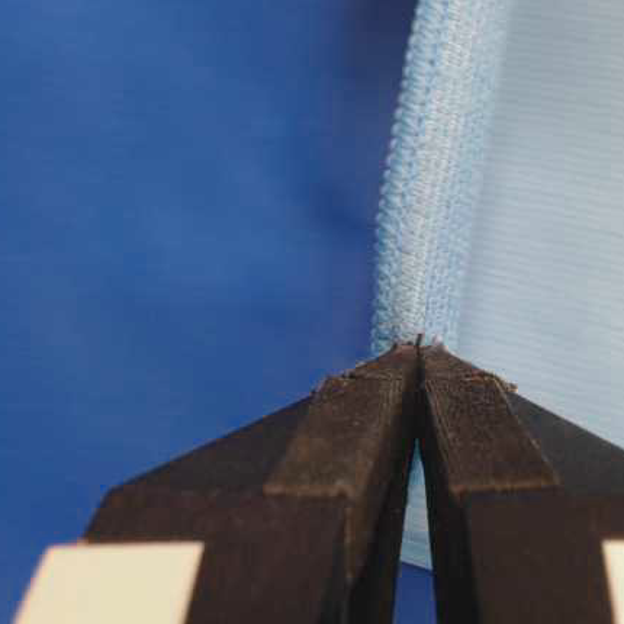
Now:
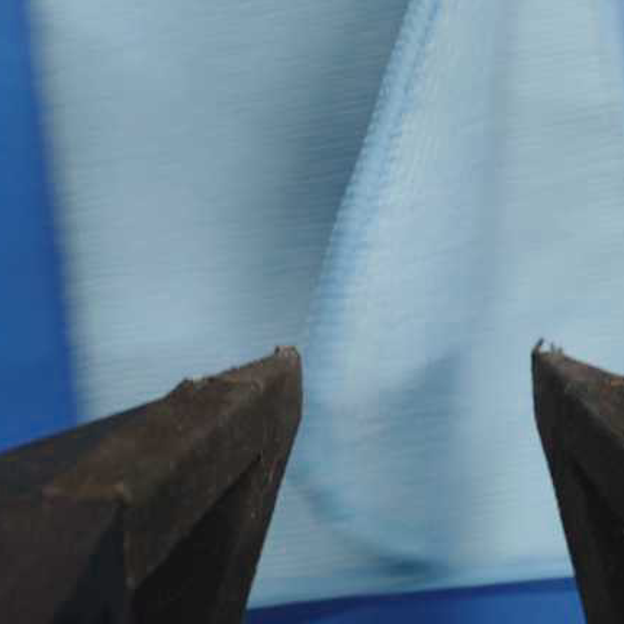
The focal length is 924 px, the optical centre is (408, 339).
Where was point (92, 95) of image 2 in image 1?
out of view
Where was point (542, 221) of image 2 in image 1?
out of view
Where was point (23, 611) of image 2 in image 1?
on the gripper
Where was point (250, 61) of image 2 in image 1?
out of view
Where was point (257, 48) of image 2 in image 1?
out of view
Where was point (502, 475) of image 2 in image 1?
out of view
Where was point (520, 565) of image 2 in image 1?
out of view
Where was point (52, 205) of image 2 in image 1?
out of view
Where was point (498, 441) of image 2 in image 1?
out of view
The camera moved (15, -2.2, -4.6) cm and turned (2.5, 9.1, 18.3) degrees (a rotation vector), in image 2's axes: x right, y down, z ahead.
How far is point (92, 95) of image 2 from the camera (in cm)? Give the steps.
In image 1: out of view, so can't triangulate
Depth ~ 22.3 cm
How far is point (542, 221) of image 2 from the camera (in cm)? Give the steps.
In image 1: out of view, so can't triangulate
Depth ~ 21.0 cm
